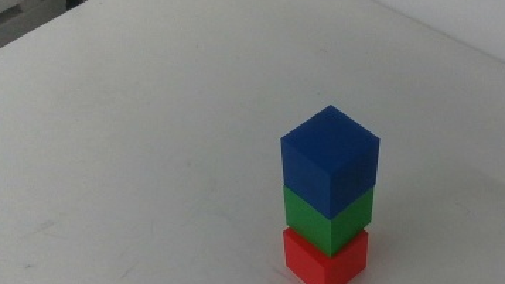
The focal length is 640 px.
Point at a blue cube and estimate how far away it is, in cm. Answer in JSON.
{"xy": [330, 149], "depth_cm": 43.5}
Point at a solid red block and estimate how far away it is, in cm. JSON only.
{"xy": [324, 273], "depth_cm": 50.5}
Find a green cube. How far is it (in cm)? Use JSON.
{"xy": [327, 233], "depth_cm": 47.7}
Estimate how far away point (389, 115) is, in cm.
68.0
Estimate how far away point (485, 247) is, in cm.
57.3
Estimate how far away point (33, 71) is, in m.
0.71
